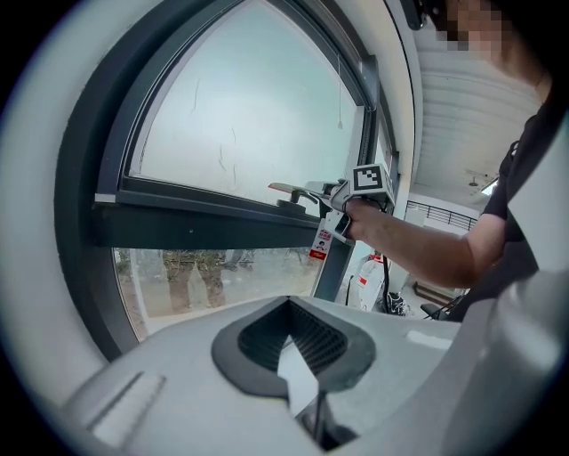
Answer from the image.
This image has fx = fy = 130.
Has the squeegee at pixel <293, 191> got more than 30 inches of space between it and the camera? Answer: no
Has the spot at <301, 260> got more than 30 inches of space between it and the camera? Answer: no
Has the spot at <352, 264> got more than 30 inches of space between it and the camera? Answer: yes
